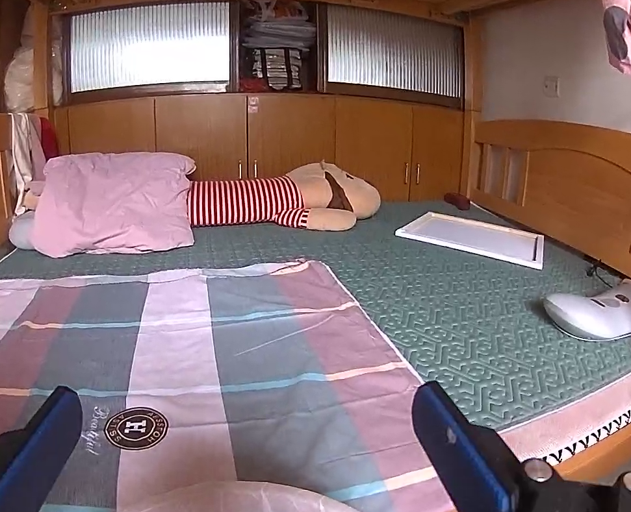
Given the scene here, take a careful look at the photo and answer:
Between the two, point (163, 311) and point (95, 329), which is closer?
point (95, 329)

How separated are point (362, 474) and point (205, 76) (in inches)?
64.68

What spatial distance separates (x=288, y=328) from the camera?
695 millimetres

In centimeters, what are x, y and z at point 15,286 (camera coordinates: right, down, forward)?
(-71.8, 6.8, 76.8)

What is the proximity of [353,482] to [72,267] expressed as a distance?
0.896 metres

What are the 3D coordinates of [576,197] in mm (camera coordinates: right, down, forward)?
(954, -217, 1214)

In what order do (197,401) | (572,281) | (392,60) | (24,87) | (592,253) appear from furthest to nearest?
(392,60) > (24,87) > (592,253) > (572,281) > (197,401)

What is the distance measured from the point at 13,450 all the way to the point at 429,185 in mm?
1983

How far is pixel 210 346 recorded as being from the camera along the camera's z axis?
0.628 meters

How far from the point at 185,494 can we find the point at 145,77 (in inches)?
66.61

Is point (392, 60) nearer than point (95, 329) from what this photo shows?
No

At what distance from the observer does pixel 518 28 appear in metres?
1.405

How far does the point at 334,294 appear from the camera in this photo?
2.745ft

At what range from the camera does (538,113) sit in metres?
1.424

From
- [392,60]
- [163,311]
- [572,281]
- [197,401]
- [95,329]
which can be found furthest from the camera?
[392,60]

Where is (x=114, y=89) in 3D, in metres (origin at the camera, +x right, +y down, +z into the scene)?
(-0.848, -0.744, 1.477)

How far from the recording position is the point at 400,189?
187.2 cm

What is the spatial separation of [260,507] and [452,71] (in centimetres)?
203.9

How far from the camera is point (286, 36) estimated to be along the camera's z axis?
1711 mm

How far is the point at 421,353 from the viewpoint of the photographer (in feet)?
2.108

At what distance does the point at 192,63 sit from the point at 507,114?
1427mm

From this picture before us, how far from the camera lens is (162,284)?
2.760 feet

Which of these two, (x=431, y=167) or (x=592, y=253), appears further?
(x=431, y=167)
